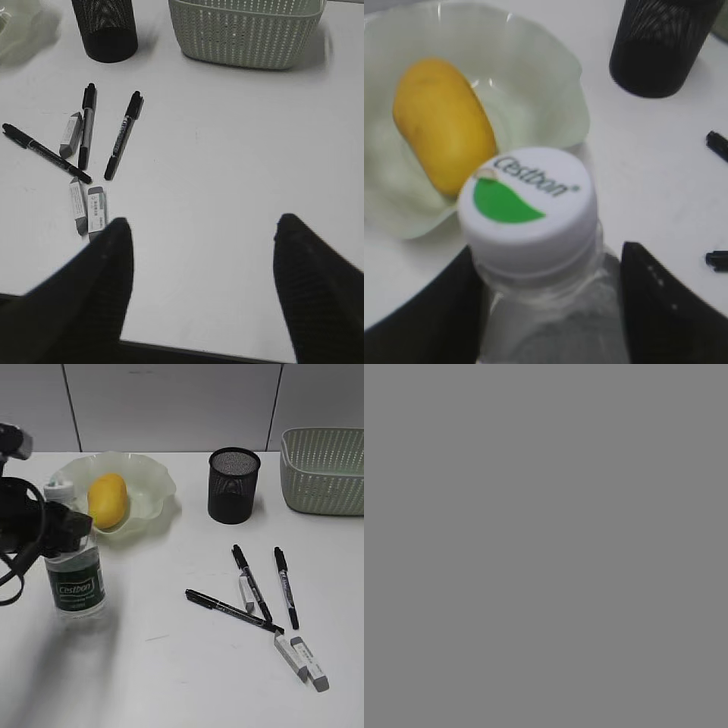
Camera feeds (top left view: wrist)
Prompt: Determine the axial distance between the fingertips and the pens seen at column 120, row 136.
Response: Measured along the approach axis, the fingertips are short of the pens seen at column 120, row 136 by 29.7 centimetres.

Prompt: sideways offset the pens seen at column 120, row 136 vs gripper
Response: Relative to the jaws, the side-to-side position of the pens seen at column 120, row 136 is 9.0 centimetres to the left.

